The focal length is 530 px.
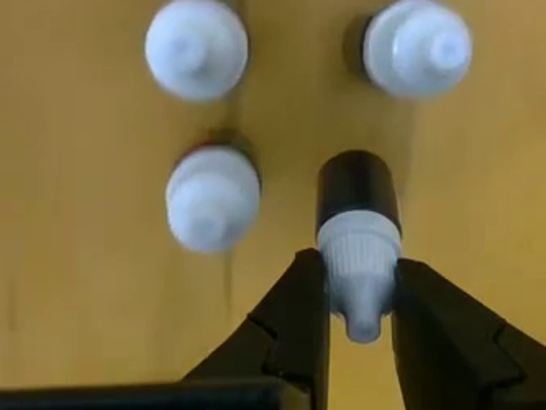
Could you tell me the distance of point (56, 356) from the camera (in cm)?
14.7

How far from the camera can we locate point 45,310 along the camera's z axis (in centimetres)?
14.3

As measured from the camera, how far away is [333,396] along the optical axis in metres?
0.15

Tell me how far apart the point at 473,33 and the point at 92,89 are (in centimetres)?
9.2

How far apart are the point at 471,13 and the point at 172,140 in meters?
0.08

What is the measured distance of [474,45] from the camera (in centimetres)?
12.6

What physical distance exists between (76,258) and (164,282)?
23 mm

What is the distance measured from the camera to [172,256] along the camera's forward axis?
140 mm

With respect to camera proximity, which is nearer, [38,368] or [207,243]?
[207,243]

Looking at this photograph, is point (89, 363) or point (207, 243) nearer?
point (207, 243)

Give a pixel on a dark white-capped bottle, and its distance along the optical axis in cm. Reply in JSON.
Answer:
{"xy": [356, 197], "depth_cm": 11.1}

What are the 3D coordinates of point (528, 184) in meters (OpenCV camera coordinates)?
(0.068, -0.005, 0.136)

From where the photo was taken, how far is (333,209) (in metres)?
0.11

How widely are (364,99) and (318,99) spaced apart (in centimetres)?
1.1

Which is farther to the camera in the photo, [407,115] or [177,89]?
[407,115]

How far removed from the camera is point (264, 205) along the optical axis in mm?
136

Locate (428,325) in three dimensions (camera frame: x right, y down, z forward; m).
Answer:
(0.023, 0.018, 0.077)

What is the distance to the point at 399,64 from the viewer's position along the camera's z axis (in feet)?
0.28
